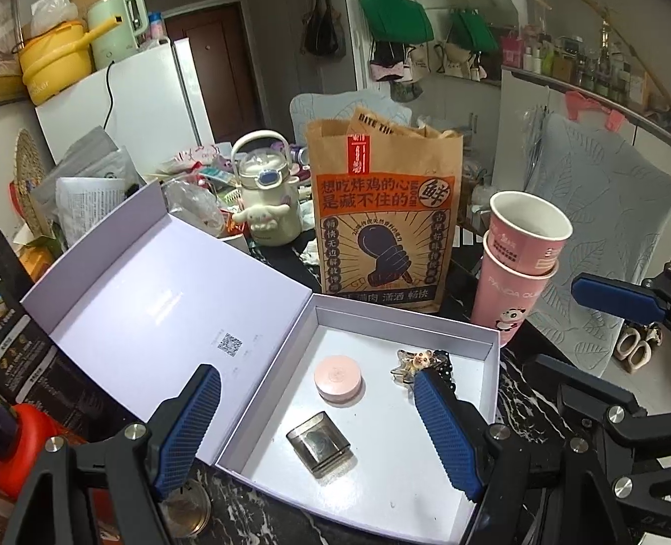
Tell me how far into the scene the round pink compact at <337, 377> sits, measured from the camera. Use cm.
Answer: Around 30.6 cm.
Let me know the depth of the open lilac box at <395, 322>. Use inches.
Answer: Estimated at 13.3 in.
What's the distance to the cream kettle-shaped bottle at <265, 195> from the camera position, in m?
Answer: Close to 0.449 m.
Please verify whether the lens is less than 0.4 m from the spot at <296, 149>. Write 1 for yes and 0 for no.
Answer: 0
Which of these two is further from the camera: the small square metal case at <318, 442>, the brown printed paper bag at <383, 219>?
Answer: The brown printed paper bag is more distant.
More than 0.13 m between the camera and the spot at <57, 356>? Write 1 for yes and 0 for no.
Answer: 1
